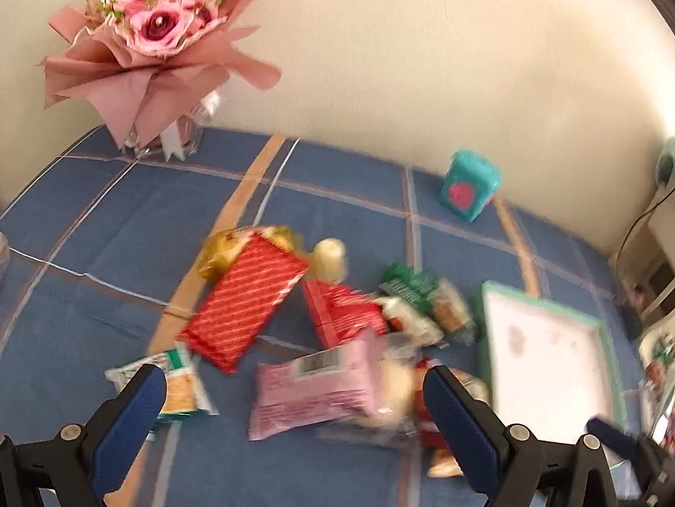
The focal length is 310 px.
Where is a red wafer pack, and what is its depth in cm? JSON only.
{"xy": [264, 274], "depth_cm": 26.6}
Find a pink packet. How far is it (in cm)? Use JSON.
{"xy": [333, 384], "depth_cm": 18.5}
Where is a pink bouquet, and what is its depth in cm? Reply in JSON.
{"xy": [151, 41], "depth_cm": 23.3}
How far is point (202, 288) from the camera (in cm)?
29.1
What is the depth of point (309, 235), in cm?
35.0
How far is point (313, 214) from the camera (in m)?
0.373
